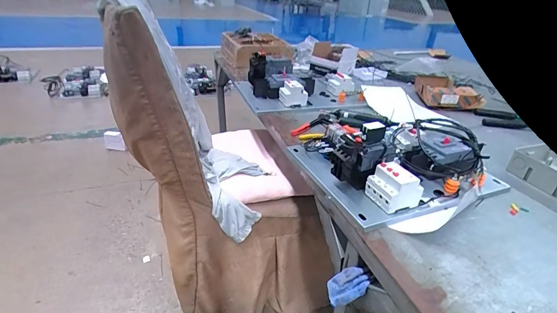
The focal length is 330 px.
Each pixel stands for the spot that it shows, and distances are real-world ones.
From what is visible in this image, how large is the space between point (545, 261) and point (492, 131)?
1.921 ft

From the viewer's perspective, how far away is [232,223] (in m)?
0.864

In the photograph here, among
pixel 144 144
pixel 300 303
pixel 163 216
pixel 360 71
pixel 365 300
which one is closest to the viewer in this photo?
pixel 365 300

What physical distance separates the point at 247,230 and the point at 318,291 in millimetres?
385

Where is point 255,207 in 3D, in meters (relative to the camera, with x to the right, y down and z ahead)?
(-0.065, 0.140, 0.909)

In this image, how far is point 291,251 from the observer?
991 mm

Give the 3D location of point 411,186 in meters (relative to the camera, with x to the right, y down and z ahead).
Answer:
(0.246, 0.055, 0.606)

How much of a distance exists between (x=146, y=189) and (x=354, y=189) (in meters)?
1.266

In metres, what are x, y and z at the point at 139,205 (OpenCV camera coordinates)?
(-0.652, 0.233, 1.543)

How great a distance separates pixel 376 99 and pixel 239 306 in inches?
33.28

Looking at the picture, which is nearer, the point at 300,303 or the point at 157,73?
the point at 157,73

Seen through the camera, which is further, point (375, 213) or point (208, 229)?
point (208, 229)

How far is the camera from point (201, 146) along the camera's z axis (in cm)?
105.4

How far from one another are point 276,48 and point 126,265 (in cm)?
118.4

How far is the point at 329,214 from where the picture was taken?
686 mm

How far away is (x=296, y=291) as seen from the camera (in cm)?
106.0

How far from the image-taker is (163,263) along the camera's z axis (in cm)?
127.1

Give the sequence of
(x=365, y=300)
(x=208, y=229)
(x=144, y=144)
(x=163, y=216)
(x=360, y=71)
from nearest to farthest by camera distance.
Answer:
(x=365, y=300) → (x=144, y=144) → (x=208, y=229) → (x=163, y=216) → (x=360, y=71)

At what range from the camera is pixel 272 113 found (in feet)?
3.487

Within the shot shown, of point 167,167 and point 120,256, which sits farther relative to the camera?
point 120,256

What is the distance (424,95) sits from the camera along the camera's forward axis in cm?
122.4

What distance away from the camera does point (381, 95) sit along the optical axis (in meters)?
1.188

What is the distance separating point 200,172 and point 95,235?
0.867m
